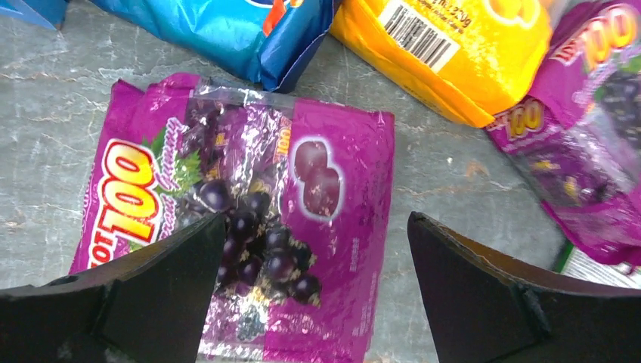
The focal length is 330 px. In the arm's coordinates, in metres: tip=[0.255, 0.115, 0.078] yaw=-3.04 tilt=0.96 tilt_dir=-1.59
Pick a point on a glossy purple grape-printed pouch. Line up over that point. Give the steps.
Glossy purple grape-printed pouch: at (277, 160)
Spot straight below the gripper: (314, 219)
Gap right in the image ≈ -0.017 m
Gap up in the image ≈ 0.027 m
Image right, in the arm's axes = (cos(yaw), sin(yaw)) = (cos(-3.04), sin(-3.04)) = (-0.995, -0.101)
Image up, in the arm's axes = (-sin(yaw), cos(yaw)) = (0.101, -0.995)
Move = gap right * image right + gap up * image up = -0.017 * (-0.995, -0.101) + 0.027 * (0.101, -0.995) = (0.020, -0.025) m
New position = tip + move = (0.255, 0.115) + (0.020, -0.025) = (0.275, 0.090) m
Distance to move = sqrt(0.020^2 + (-0.025)^2) = 0.032 m
Already lined up (within 0.02 m)? 0.032 >= 0.02, so no
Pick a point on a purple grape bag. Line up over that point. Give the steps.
Purple grape bag: at (566, 135)
Spot straight below the gripper: (314, 219)
Gap right in the image ≈ 0.153 m
Gap up in the image ≈ 0.047 m
Image right, in the arm's axes = (cos(yaw), sin(yaw)) = (cos(-3.04), sin(-3.04)) = (-0.995, -0.101)
Image up, in the arm's axes = (-sin(yaw), cos(yaw)) = (0.101, -0.995)
Move = gap right * image right + gap up * image up = 0.153 * (-0.995, -0.101) + 0.047 * (0.101, -0.995) = (-0.147, -0.062) m
New position = tip + move = (0.255, 0.115) + (-0.147, -0.062) = (0.108, 0.053) m
Distance to move = sqrt((-0.147)^2 + (-0.062)^2) = 0.160 m
Already lined up (within 0.02 m)? 0.160 >= 0.02, so no
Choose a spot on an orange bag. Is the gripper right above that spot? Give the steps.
Orange bag: at (459, 49)
Spot straight below the gripper: (314, 219)
Gap right in the image ≈ 0.082 m
Gap up in the image ≈ 0.091 m
Image right, in the arm's axes = (cos(yaw), sin(yaw)) = (cos(-3.04), sin(-3.04)) = (-0.995, -0.101)
Image up, in the arm's axes = (-sin(yaw), cos(yaw)) = (0.101, -0.995)
Move = gap right * image right + gap up * image up = 0.082 * (-0.995, -0.101) + 0.091 * (0.101, -0.995) = (-0.072, -0.099) m
New position = tip + move = (0.255, 0.115) + (-0.072, -0.099) = (0.183, 0.016) m
Distance to move = sqrt((-0.072)^2 + (-0.099)^2) = 0.122 m
Lined up (within 0.02 m)? 0.122 >= 0.02, so no
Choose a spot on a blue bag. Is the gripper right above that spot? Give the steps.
Blue bag: at (259, 37)
Spot straight below the gripper: (314, 219)
Gap right in the image ≈ -0.026 m
Gap up in the image ≈ 0.097 m
Image right, in the arm's axes = (cos(yaw), sin(yaw)) = (cos(-3.04), sin(-3.04)) = (-0.995, -0.101)
Image up, in the arm's axes = (-sin(yaw), cos(yaw)) = (0.101, -0.995)
Move = gap right * image right + gap up * image up = -0.026 * (-0.995, -0.101) + 0.097 * (0.101, -0.995) = (0.036, -0.094) m
New position = tip + move = (0.255, 0.115) + (0.036, -0.094) = (0.291, 0.021) m
Distance to move = sqrt(0.036^2 + (-0.094)^2) = 0.101 m
Lined up (within 0.02 m)? 0.101 >= 0.02, so no
